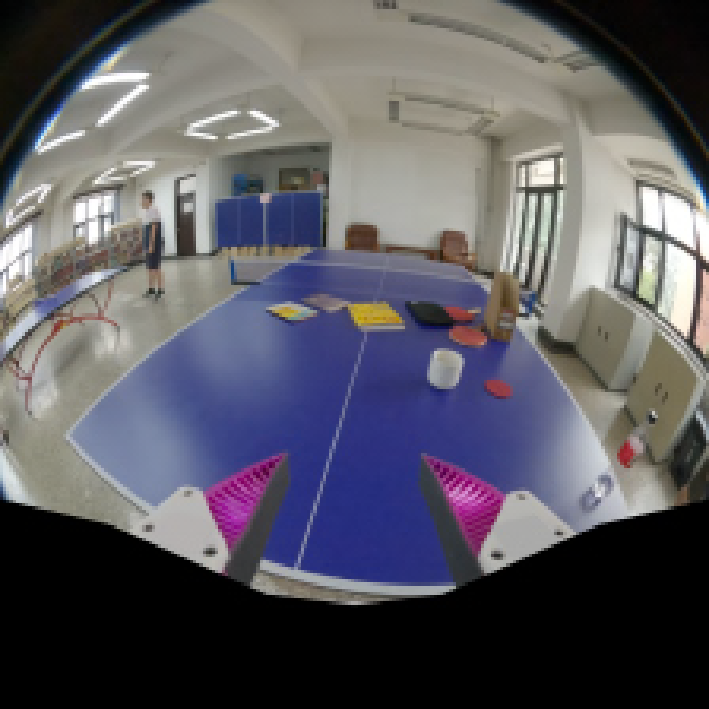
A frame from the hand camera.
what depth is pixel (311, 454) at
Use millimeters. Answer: 554 mm
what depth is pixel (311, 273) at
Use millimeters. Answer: 1917 mm
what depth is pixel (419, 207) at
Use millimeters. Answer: 5823 mm
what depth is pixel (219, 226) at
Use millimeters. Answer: 6310 mm
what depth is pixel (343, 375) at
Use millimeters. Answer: 819 mm
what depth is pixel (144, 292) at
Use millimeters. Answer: 4269 mm
